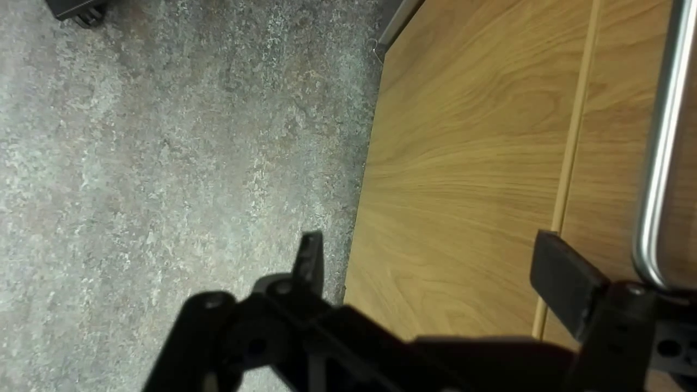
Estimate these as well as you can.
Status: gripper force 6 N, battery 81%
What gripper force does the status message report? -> 6 N
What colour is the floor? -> Mottled grey
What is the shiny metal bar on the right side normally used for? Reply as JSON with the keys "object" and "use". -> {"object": "handle", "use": "pulling something open or closed"}
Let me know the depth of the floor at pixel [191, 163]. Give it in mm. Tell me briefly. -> From the viewpoint of this photo, the floor at pixel [191, 163] is 822 mm away.
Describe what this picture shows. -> A black gripper is held above a mottled grey floor, next to wood-grain panels with a shiny metal handle.
